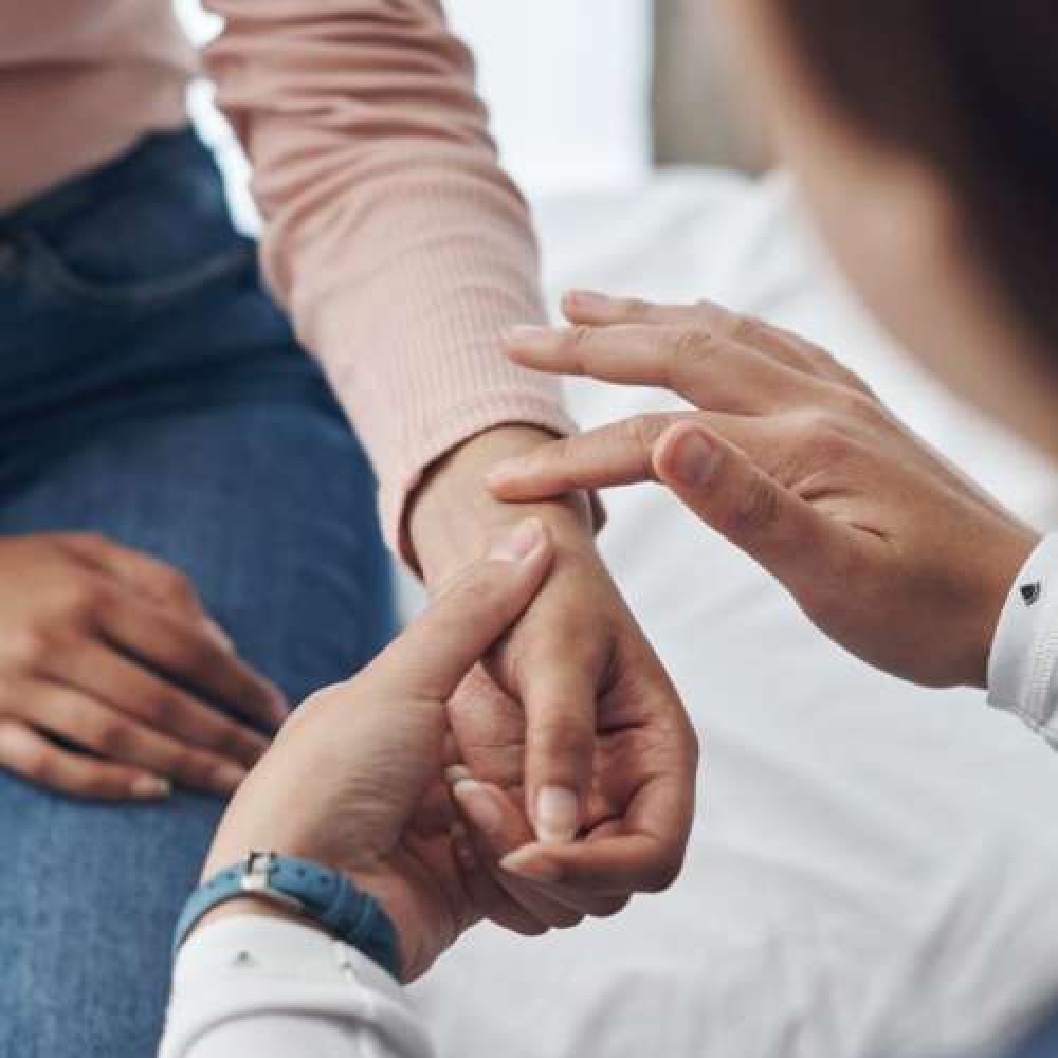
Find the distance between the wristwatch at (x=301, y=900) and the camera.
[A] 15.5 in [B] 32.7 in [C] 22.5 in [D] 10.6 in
[B] 32.7 in
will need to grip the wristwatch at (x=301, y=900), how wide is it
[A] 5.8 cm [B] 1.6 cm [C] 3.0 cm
[B] 1.6 cm
